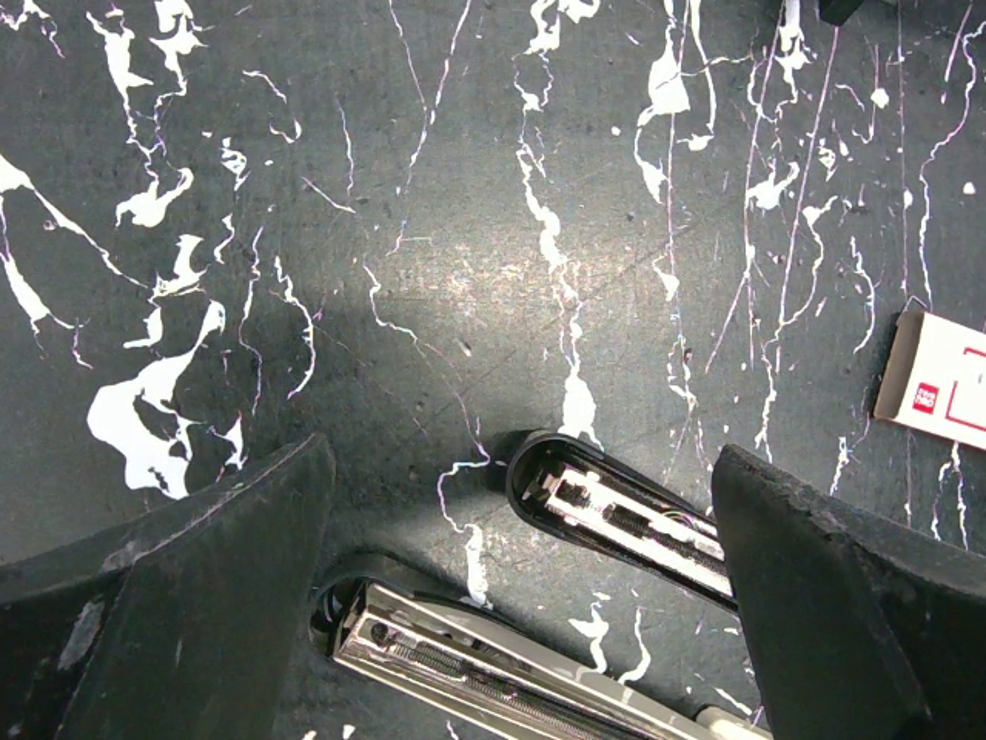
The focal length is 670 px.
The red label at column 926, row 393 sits 16.2 cm from the gripper's fingertips.
